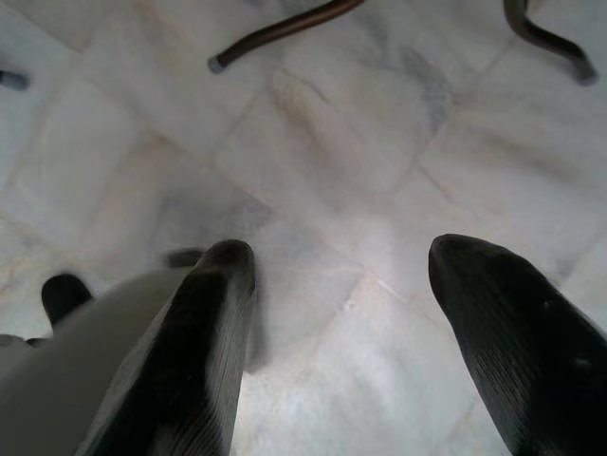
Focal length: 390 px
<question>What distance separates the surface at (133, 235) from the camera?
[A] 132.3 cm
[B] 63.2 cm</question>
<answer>[B]</answer>
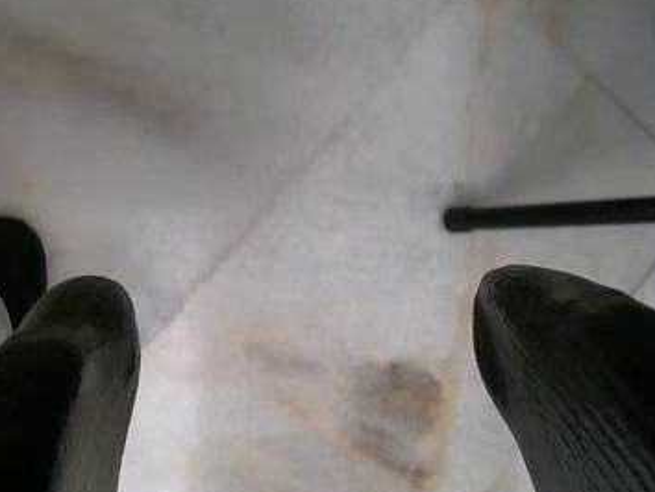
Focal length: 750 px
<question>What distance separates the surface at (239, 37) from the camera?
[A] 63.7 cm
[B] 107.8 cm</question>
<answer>[A]</answer>
